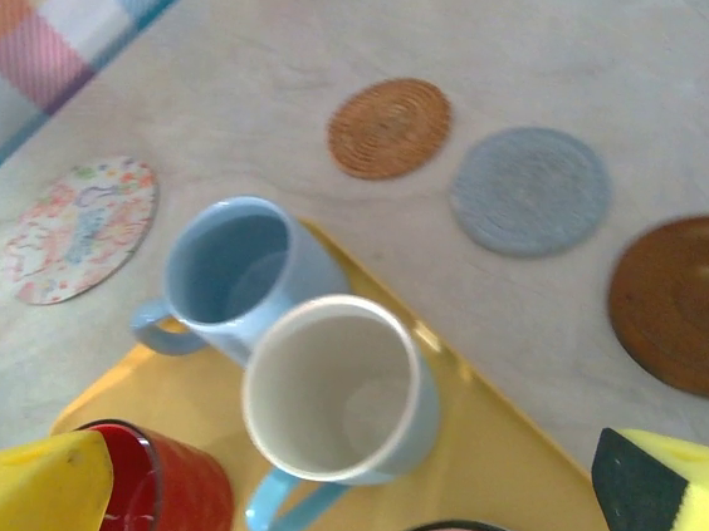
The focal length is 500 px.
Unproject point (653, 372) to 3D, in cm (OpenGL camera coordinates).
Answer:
(16.4, -5.9, -27.1)

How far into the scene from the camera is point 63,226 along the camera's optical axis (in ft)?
1.630

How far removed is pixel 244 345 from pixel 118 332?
17.9 cm

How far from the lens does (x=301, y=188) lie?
1.379 ft

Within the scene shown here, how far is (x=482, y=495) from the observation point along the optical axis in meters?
0.270

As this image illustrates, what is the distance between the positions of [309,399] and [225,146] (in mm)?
296

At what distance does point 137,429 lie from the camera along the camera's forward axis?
25.7 cm

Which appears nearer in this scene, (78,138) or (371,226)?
(371,226)

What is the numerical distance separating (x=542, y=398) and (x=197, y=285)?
0.227m

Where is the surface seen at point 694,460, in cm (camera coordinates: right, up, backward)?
(5.3, -3.0, -7.6)

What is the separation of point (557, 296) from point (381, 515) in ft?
0.556

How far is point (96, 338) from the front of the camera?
1.357ft

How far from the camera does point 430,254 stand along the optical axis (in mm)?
353

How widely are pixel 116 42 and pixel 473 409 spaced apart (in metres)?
0.683

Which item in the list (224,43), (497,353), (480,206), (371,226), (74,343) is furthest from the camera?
(224,43)

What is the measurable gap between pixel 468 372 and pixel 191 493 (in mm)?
171

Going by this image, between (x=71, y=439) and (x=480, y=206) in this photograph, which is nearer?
(x=71, y=439)

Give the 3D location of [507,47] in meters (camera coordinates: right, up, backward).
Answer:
(0.131, 0.187, -0.424)

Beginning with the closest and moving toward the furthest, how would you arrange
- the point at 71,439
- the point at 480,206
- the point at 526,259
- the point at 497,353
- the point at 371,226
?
the point at 71,439
the point at 497,353
the point at 526,259
the point at 480,206
the point at 371,226

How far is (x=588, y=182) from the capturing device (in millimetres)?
335

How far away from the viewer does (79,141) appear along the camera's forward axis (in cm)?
56.2

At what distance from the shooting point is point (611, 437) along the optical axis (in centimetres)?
8.9

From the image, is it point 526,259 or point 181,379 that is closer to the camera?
point 526,259
